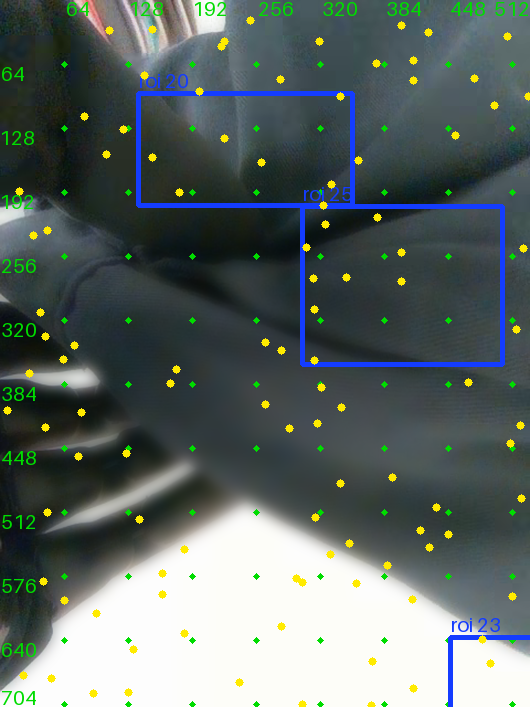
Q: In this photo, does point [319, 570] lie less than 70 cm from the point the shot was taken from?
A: yes
